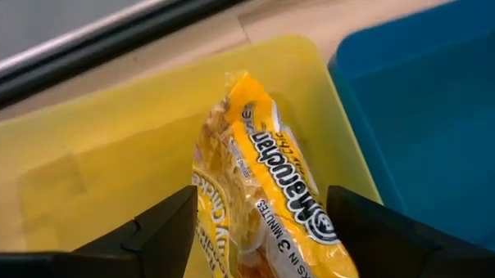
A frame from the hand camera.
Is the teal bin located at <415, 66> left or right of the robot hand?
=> right
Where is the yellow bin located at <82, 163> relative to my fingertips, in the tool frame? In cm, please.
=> 14.0 cm left; 2.9 cm down; 10.3 cm forward
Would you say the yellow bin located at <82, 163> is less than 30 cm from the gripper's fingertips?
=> yes
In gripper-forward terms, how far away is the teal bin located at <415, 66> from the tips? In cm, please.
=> 14.6 cm
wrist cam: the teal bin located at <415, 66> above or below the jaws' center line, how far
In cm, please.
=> 4.6 cm up
